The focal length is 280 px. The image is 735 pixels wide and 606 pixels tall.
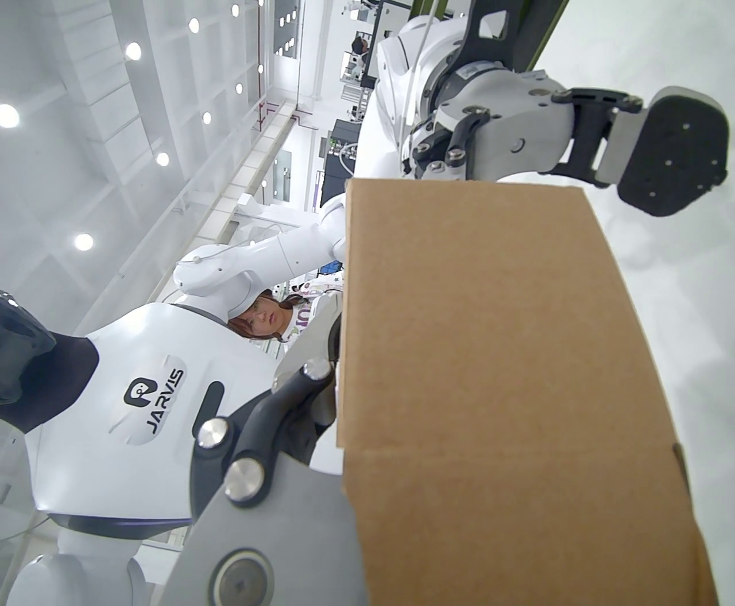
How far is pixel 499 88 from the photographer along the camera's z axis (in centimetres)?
15.6

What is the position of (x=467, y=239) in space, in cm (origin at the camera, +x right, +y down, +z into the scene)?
(3.2, -1.5, 8.2)

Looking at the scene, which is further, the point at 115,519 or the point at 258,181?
the point at 258,181

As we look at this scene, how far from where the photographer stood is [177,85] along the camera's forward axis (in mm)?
4466

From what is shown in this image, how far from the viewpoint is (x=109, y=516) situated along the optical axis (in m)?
0.254

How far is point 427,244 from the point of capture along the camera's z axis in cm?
8.0

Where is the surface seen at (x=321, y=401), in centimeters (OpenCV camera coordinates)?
(-1.1, 3.3, 7.8)

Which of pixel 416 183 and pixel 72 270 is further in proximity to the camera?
pixel 72 270

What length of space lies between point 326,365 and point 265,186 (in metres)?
7.261

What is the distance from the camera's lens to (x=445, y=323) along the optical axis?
0.067m

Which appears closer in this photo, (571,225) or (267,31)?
(571,225)

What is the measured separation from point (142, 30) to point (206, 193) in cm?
277.3

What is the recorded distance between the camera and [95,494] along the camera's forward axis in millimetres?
252

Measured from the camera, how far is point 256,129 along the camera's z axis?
6.527 meters

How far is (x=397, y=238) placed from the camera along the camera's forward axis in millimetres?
81

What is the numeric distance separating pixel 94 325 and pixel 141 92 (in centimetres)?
369.3

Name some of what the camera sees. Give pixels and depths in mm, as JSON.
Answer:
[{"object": "long plain side wall", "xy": [494, 356], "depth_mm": 62}]

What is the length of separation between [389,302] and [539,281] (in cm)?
4.3
